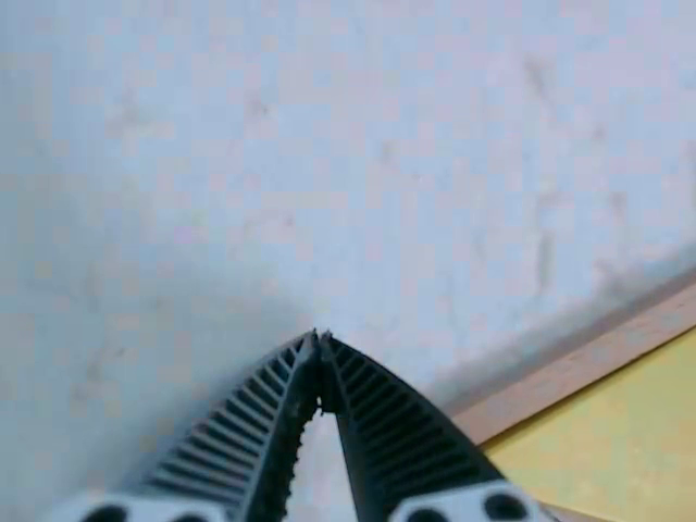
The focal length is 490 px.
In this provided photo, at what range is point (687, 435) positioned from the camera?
0.426 feet

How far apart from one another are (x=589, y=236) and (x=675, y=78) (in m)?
0.056

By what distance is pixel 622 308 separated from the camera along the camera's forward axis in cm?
14.0

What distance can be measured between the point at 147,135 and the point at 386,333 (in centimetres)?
8.5

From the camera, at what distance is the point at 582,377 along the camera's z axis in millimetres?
129

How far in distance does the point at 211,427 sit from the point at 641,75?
0.152 meters

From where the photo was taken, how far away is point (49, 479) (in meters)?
0.126

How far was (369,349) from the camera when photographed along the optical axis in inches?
5.27

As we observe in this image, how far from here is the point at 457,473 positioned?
8.4 cm

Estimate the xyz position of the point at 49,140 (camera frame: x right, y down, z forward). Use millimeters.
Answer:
(-81, -33, 134)

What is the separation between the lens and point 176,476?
0.083 meters

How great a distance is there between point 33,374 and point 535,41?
16.7 centimetres

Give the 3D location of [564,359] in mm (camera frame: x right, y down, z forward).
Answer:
(57, 26, 130)

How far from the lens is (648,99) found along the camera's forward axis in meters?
0.146

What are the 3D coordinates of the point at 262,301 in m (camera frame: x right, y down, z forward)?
(-0.023, 0.011, 0.133)

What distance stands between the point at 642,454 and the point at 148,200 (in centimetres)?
14.8

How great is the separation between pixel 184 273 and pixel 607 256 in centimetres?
11.9

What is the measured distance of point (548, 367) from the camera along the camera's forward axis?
0.423 feet
